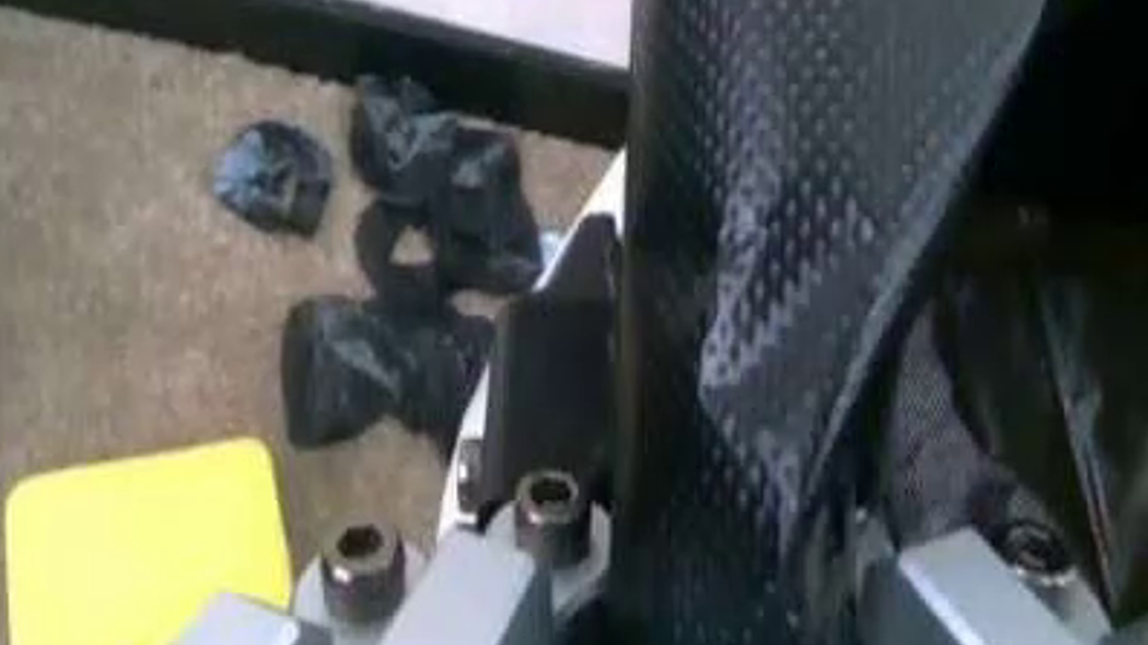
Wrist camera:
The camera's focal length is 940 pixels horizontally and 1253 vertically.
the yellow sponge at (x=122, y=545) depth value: 40 centimetres.
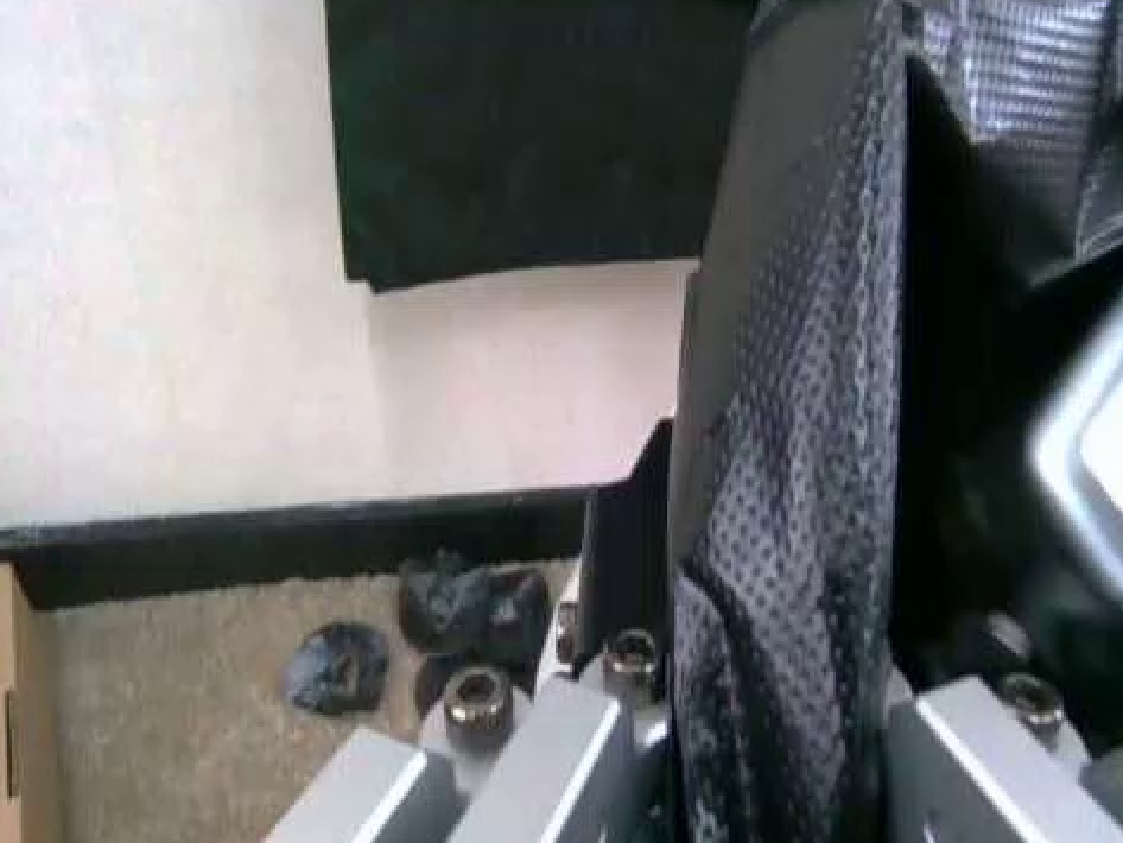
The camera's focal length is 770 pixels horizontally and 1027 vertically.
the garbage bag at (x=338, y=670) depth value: 50 centimetres.
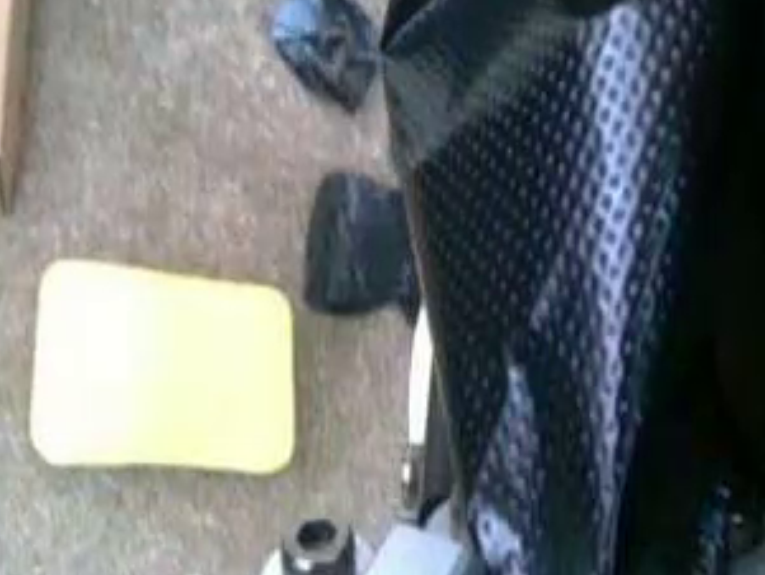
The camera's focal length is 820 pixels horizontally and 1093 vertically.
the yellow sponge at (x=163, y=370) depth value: 37 centimetres.
